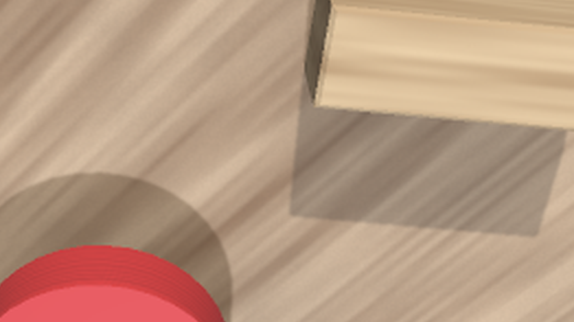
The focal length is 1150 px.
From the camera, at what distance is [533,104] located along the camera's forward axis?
26.0 cm

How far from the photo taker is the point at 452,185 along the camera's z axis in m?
0.30

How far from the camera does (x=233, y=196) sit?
29.1 cm

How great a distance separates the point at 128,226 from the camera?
293mm

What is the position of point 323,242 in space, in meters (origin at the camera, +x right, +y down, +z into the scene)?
(0.009, 0.021, 0.300)

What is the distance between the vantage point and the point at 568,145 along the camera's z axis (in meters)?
0.29

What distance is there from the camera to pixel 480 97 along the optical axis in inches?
10.18

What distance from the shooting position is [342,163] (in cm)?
29.0

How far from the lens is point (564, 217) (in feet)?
0.99
